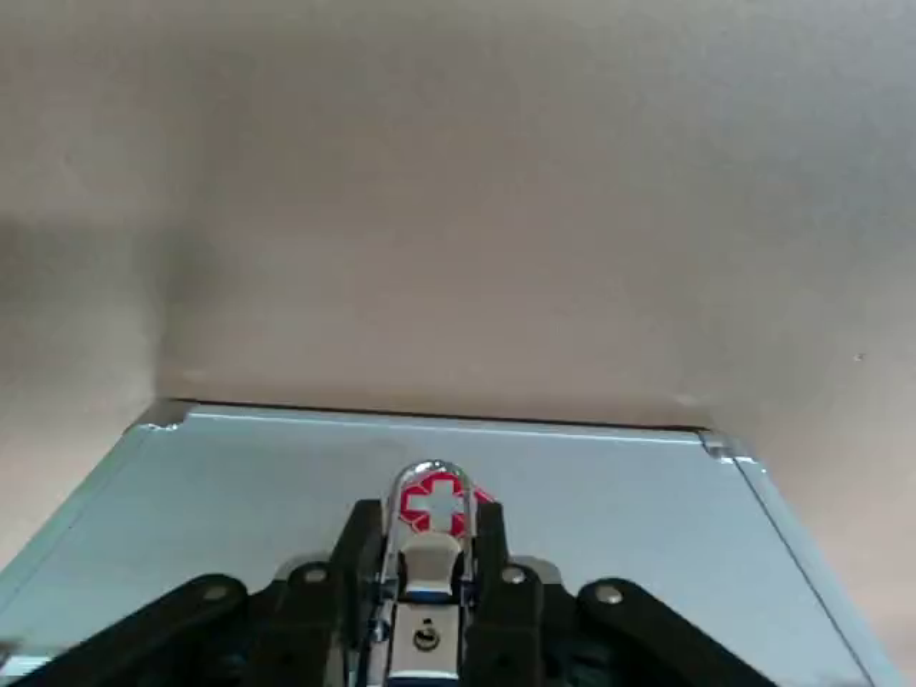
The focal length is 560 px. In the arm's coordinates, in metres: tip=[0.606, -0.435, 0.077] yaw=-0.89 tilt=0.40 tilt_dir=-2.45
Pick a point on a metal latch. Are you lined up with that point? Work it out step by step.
Metal latch: pixel (425, 571)
Where the gripper would land: (431, 531)
Error right in the image ≈ -0.001 m
Error up in the image ≈ -0.002 m
Image right, in the arm's axes = (cos(yaw), sin(yaw)) = (cos(-0.89), sin(-0.89)) = (0.629, -0.777)
Image up, in the arm's axes = (-sin(yaw), cos(yaw)) = (0.777, 0.629)
Move = error right · image right + error up · image up = -0.001 · (0.629, -0.777) + (-0.002) · (0.777, 0.629) = (-0.002, 0.000) m
Goal = tip + move = (0.606, -0.435) + (-0.002, 0.000) = (0.604, -0.435) m
Distance to move = √((-0.002)² + 0.000²) = 0.002 m
Lined up (within 0.02 m)? 0.002 < 0.02, so yes
